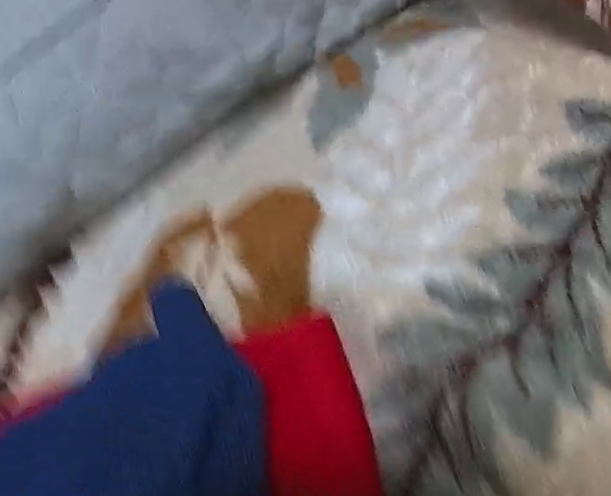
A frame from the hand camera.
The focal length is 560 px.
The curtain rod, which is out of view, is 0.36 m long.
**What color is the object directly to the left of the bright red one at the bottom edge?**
Dark blue

**Distance between the spot at (109, 129) and the spot at (512, 173) please
Spell it out.**
Twenty centimetres

**I need the actual distance from the spot at (177, 5) to the grey quilted pillow at (46, 50), not the on-screen one. Spell it out.**
Seven centimetres

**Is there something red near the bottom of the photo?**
Yes, there is something red near the bottom.

**Looking from the camera, how much further away is the spot at (214, 118) than the spot at (446, 107)? Spell it out.**
Eight centimetres

**At what distance from the camera does the spot at (109, 129) appear? Spell it out.**
Twenty-eight centimetres

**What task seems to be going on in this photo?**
It looks like soft fabric items, such as bedding or pillows, are being handled, though the exact task is unclear.

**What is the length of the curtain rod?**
0.36 m

